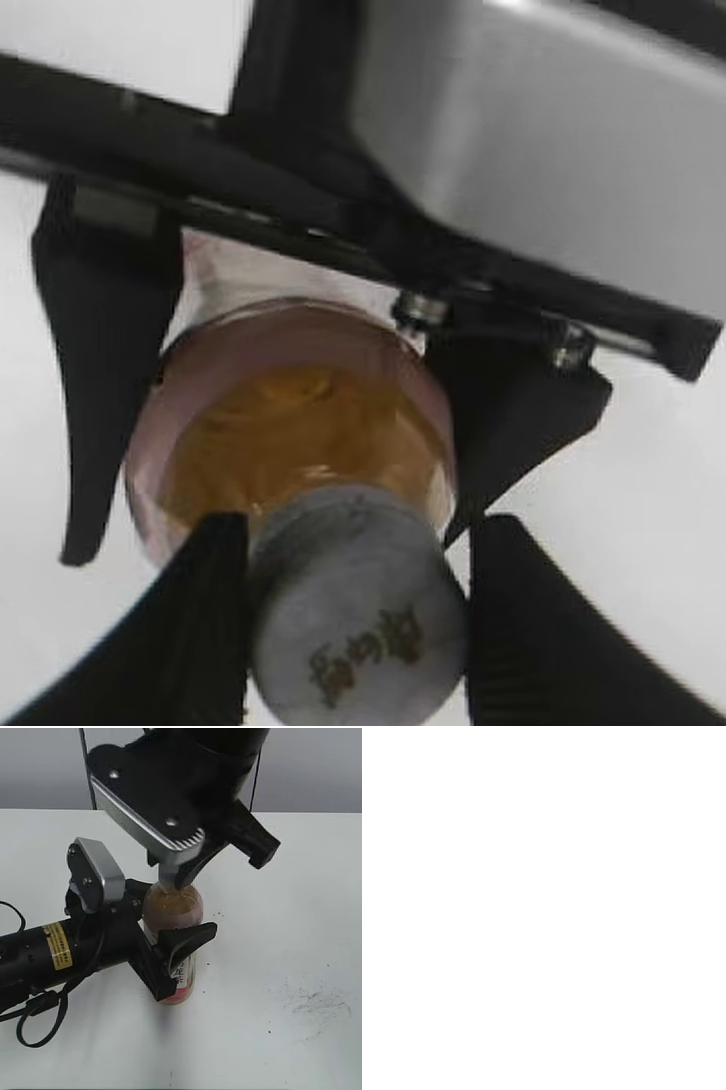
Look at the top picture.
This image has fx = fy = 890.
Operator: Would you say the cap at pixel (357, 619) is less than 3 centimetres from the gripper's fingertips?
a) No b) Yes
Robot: b)
